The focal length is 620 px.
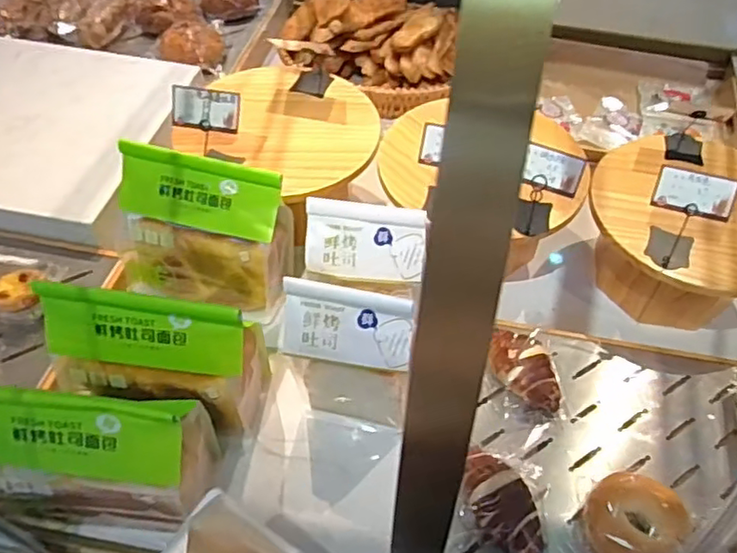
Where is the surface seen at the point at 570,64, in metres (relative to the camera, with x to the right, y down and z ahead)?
(0.385, -0.402, 1.163)

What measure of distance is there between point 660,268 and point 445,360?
0.57 metres

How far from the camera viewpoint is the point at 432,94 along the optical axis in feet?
3.58

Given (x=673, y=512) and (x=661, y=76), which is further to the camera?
(x=661, y=76)

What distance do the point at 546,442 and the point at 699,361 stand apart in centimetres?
23.7

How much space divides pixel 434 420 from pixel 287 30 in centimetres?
104.3

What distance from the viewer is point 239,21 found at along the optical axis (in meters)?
1.22

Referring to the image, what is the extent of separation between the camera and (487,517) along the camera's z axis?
0.60 metres

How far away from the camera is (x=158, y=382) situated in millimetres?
684

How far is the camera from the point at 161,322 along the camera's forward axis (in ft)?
2.14

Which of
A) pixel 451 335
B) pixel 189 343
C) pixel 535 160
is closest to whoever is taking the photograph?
pixel 451 335

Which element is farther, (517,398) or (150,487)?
(517,398)

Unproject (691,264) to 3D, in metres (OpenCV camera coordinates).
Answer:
(0.392, -0.014, 0.720)

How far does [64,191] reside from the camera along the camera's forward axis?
88.2 centimetres

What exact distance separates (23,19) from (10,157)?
1.373ft

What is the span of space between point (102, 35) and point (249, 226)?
614mm

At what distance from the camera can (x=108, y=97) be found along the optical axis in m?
0.99

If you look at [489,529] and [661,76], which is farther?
[661,76]

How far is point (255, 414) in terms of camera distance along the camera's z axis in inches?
29.46

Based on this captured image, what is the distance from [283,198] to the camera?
0.80 meters

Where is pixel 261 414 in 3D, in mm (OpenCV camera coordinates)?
(-129, 168, 757)

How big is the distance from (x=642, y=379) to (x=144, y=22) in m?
1.05

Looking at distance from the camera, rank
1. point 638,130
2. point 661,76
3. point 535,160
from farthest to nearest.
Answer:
point 661,76 > point 638,130 > point 535,160
